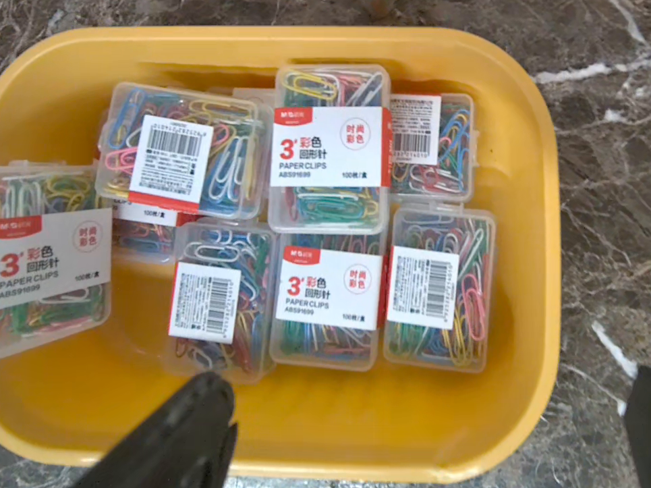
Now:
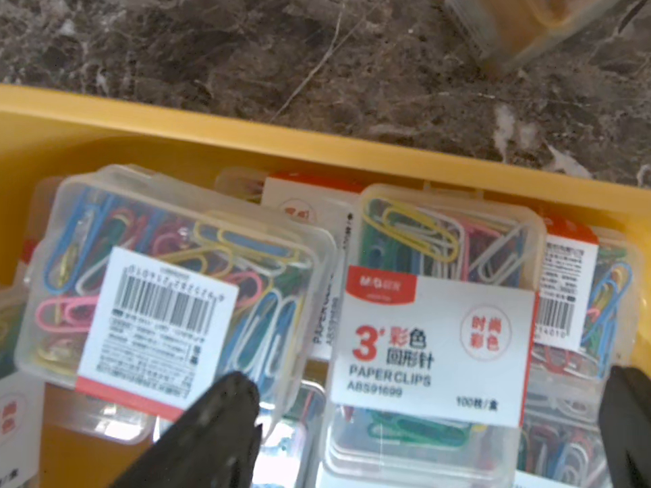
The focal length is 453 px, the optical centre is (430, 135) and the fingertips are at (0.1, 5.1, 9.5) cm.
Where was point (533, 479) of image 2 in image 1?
[418, 251]
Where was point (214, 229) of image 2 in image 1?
[200, 104]
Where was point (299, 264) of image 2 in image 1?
[250, 119]
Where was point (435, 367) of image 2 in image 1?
[328, 157]
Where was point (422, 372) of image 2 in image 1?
[321, 161]
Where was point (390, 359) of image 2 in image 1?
[301, 156]
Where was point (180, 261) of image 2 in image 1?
[181, 119]
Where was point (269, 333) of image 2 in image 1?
[234, 158]
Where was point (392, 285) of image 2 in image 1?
[299, 114]
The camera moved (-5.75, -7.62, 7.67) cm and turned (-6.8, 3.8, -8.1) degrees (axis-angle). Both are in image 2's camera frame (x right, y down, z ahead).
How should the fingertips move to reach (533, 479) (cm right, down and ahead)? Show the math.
In image 1: (418, 251)
Lens distortion: small
Corrected for the turn = (418, 251) rotated by (6.8, -3.8, 8.1) degrees = (376, 191)
Disparity in y = 191 - 479 = -288 px
Pixels from centre = 191 - 135 = 56 px
Depth = (focal length × move down - pixels from centre × move ahead) / disparity = (453 × (-7.62) - 56 × 7.67) / (-288) = (-3451.86 - 429.52) / (-288) = -3881.38 / (-288) = 13.5 cm
Right of the camera ≈ 3.1 cm
Down from the camera ≈ 9.6 cm
Offset = (right, down, depth) - fingertips = (3.1, 9.6, 13.5) - (0.1, 5.1, 9.5) = (3.0, 4.5, 4.0) cm
Would the fingertips close on that exact spot? no
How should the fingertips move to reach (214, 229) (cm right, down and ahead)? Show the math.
In image 1: (200, 104)
Lens distortion: small
Corrected for the turn = (200, 104) rotated by (6.8, -3.8, 8.1) degrees = (167, 11)
Disparity in y = 11 - 229 = -218 px
Pixels from centre = 11 - 135 = -124 px
Depth = (focal length × move down - pixels from centre × move ahead) / disparity = (453 × (-7.62) - (-124) × 7.67) / (-218) = (-3451.86 - (-951.08)) / (-218) = -2500.78 / (-218) = 11.5 cm
Right of the camera ≈ -5.5 cm
Down from the camera ≈ 2.2 cm
Offset = (right, down, depth) - fingertips = (-5.5, 2.2, 11.5) - (0.1, 5.1, 9.5) = (-5.6, -2.9, 2.0) cm
Would the fingertips close on that exact spot? no
